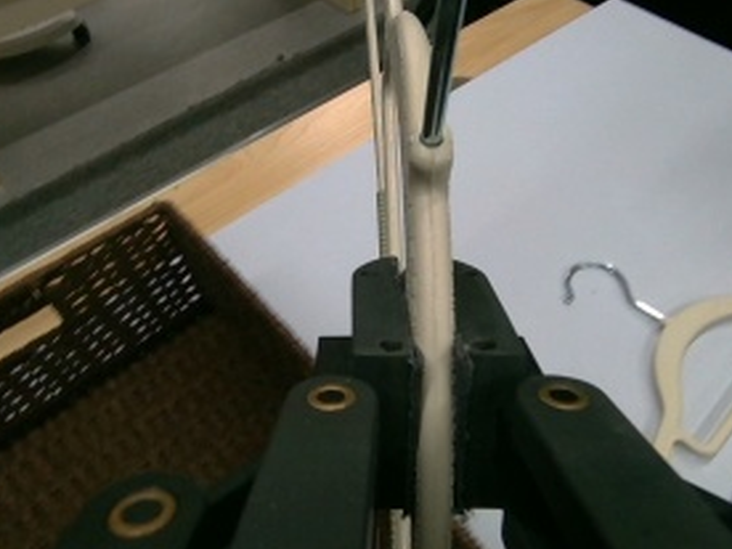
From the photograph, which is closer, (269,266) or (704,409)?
(704,409)

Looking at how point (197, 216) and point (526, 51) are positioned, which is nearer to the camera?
point (197, 216)

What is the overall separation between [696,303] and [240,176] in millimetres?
418

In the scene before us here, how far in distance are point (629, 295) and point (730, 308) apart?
0.240ft

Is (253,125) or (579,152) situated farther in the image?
(253,125)

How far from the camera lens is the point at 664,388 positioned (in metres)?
0.402

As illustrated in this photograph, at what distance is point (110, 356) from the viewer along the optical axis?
16.32 inches

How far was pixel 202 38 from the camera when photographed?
5.720ft

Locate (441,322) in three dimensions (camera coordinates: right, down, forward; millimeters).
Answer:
(11, 7, 85)

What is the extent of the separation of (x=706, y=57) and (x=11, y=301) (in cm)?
70.5

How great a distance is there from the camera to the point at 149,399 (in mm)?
407

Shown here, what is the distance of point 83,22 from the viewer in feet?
5.926

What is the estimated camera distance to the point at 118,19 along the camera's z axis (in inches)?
71.48

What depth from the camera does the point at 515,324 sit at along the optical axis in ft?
1.454

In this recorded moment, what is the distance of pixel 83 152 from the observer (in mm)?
1460

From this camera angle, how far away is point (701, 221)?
50.0 centimetres

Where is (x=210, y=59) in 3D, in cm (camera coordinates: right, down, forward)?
(-45.6, -63.1, 167.6)

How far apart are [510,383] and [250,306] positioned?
26.5cm

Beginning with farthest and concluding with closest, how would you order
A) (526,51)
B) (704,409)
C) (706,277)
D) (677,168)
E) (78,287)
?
1. (526,51)
2. (677,168)
3. (706,277)
4. (704,409)
5. (78,287)

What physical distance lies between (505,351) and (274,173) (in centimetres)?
51.4

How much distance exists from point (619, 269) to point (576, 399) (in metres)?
0.437

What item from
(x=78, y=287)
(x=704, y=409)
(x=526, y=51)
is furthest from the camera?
(x=526, y=51)

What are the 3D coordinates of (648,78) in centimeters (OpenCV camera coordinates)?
(30.1, -21.0, 61.6)
